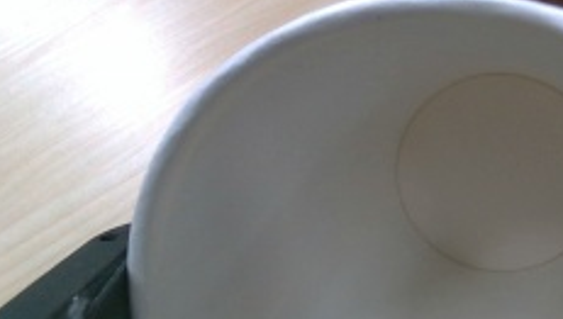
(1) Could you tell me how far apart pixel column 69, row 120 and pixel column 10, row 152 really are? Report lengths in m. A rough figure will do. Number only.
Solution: 0.03
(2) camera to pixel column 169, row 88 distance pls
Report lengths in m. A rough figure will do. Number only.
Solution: 0.33
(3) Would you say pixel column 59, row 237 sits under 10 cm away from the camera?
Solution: No.
